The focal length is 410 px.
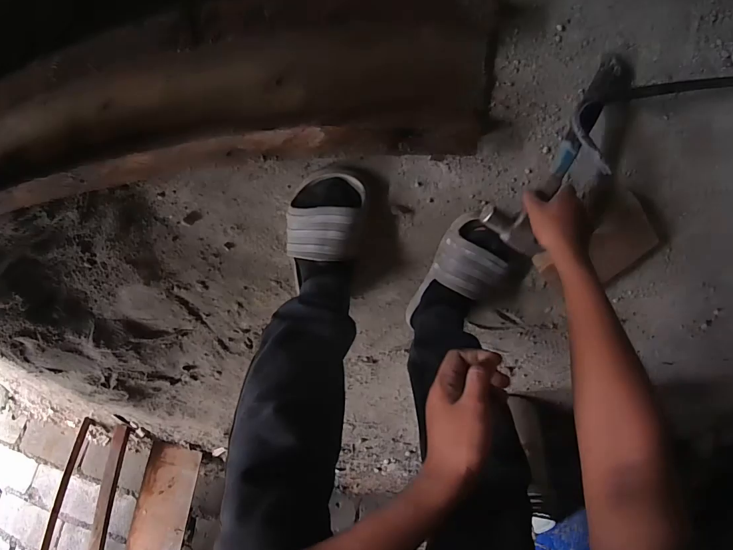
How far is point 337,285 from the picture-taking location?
61.5 centimetres

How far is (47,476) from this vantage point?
116.0 centimetres

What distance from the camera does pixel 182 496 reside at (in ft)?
3.835

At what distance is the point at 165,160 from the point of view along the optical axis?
48.8 cm

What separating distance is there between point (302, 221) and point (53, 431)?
1.669 metres

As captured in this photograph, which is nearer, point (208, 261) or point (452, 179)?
point (452, 179)

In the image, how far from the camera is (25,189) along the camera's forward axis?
1.544ft

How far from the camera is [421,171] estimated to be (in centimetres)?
60.6

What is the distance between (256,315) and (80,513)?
1.283 meters

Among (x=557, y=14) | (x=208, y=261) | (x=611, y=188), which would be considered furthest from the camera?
(x=208, y=261)

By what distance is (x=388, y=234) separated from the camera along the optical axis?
680 millimetres

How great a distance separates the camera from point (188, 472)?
1242 millimetres

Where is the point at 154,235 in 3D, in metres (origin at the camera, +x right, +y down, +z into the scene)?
(-0.396, -0.083, 0.694)

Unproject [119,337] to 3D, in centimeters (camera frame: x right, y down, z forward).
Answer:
(-57.2, 13.8, 81.8)

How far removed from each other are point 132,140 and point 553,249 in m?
0.569

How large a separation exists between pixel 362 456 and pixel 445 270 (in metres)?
0.829

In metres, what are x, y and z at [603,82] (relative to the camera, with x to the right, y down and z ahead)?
(0.326, -0.265, 0.440)

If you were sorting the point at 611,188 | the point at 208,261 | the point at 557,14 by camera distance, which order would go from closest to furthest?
the point at 557,14
the point at 611,188
the point at 208,261

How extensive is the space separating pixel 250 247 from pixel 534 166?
1.638 ft

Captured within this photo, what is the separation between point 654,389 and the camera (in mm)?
296

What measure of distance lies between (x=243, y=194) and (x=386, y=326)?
390 mm

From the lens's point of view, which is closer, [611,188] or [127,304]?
[611,188]
